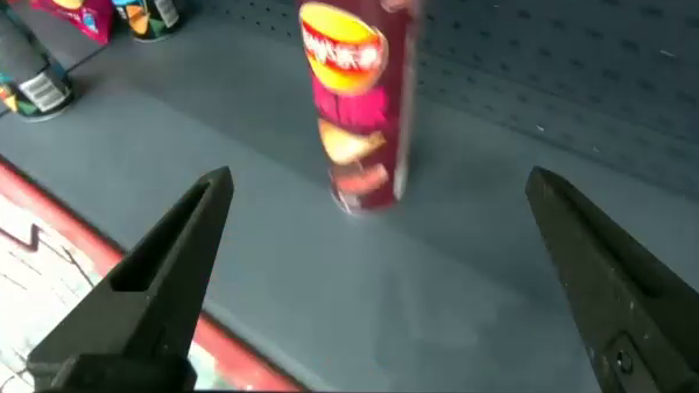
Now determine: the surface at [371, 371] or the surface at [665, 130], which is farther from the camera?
the surface at [665, 130]
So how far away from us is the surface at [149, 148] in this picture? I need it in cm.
around 37.2 centimetres
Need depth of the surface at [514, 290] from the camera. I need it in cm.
around 28.5 centimetres
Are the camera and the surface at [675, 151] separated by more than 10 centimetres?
yes
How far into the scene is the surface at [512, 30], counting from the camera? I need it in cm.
around 30.7 centimetres
